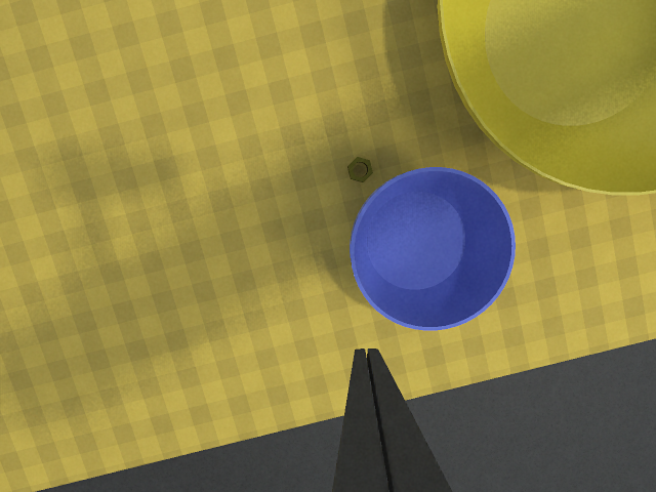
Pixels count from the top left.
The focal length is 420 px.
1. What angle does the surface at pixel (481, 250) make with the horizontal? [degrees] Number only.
67
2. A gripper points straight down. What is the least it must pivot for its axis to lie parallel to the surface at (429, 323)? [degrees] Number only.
5
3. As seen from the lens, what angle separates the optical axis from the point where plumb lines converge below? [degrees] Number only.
8
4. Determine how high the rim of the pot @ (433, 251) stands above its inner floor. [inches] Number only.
2
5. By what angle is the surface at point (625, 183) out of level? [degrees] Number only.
66
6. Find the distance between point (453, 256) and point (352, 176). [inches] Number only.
4
